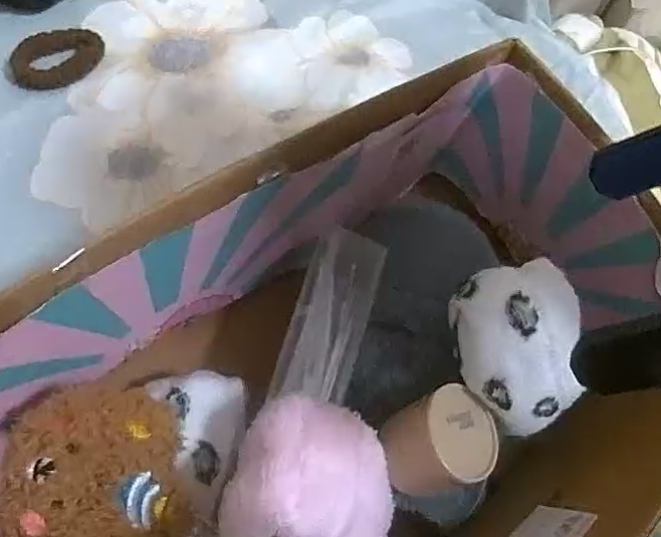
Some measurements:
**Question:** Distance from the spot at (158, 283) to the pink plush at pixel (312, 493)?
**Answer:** 8.7 centimeters or so.

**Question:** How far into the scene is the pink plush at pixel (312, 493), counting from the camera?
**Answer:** Approximately 18.0 centimeters.

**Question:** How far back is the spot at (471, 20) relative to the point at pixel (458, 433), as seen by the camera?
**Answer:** Depth difference is 20.1 centimeters.

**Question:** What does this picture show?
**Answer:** It shows an open cardboard box with a striped lining, holding fuzzy and soft items, on a pale blue cloth with a flower print.

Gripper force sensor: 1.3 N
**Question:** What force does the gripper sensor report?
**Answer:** 1.3 N

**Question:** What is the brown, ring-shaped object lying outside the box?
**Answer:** It looks like a fuzzy hair tie.

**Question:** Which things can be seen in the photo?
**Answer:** A cardboard box, a brown fuzzy item, a pink fluffy item, white items with dark spots, a small tan cylindrical container, a clear plastic item, a brown ring-shaped band and a floral cloth are in view.

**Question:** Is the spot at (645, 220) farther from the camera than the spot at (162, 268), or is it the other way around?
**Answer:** The spot at (645, 220), it's more distant.

